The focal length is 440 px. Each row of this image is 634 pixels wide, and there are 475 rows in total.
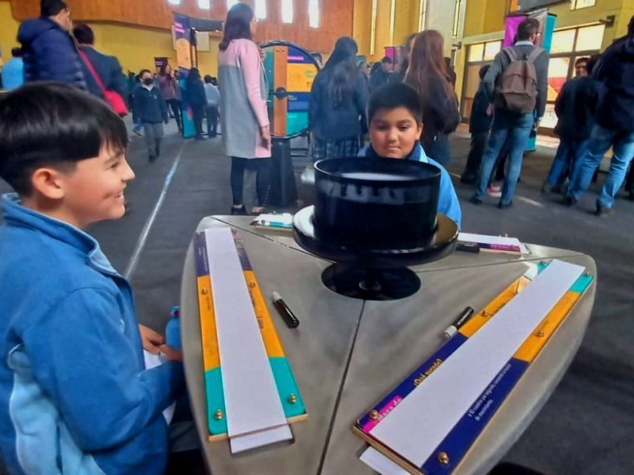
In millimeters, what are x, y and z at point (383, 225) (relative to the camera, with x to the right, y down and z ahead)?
(109, -19, 720)

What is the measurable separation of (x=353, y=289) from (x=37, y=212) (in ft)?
1.92

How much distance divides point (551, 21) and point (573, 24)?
3095mm

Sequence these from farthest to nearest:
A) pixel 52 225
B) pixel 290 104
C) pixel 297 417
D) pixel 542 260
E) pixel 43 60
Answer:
pixel 290 104 → pixel 43 60 → pixel 542 260 → pixel 52 225 → pixel 297 417

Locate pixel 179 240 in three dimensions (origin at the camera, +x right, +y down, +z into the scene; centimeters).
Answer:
(-94, 2, 302)

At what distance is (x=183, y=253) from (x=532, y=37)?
2955mm

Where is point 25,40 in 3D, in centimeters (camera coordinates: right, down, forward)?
(-167, -114, 256)

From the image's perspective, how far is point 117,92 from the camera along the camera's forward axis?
317 centimetres

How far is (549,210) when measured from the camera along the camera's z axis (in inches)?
145

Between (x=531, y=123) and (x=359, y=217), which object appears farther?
(x=531, y=123)

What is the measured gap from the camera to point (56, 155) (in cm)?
75

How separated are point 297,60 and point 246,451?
392 cm

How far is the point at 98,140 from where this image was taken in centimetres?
79

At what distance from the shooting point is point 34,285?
64cm

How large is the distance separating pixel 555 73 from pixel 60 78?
9.28 m

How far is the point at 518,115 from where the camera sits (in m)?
3.33

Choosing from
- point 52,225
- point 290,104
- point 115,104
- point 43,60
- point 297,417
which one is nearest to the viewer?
point 297,417

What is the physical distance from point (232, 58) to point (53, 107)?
2282 mm

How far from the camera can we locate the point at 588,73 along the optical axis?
410 cm

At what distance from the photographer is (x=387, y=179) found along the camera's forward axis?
69 cm

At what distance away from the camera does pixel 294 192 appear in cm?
366

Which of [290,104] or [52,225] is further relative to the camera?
[290,104]
